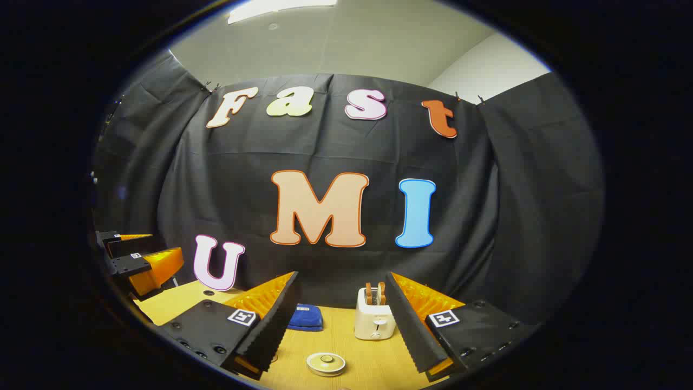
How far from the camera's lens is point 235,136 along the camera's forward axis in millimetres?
653

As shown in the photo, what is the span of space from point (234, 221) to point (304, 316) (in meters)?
0.51

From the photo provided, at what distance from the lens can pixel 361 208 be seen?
659 millimetres

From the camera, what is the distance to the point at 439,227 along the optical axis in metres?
0.64

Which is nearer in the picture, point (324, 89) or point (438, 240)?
point (438, 240)

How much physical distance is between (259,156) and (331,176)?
1.108ft

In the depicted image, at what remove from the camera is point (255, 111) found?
697 millimetres

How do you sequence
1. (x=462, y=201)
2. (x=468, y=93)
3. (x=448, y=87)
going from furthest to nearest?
(x=448, y=87) > (x=468, y=93) > (x=462, y=201)

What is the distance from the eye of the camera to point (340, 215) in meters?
0.65

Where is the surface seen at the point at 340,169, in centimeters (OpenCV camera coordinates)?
(-2.9, -13.8, 66.8)

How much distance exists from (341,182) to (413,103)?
68.7 centimetres

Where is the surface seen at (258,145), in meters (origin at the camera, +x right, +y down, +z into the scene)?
(-0.396, -0.276, 0.664)

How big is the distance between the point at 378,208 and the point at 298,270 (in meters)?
0.43

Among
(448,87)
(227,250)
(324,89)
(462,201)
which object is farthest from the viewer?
(448,87)

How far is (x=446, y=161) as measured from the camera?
705mm

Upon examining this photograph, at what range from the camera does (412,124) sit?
745 mm

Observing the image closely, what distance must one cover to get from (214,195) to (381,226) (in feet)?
2.40

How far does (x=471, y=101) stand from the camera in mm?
849

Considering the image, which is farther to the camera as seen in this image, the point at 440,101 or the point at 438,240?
the point at 440,101

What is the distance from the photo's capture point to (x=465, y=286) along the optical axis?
22.15 inches

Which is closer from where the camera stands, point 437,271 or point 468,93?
point 437,271

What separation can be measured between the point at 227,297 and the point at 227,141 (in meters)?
0.82

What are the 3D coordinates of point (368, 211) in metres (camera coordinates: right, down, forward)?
(0.080, 0.049, 0.660)
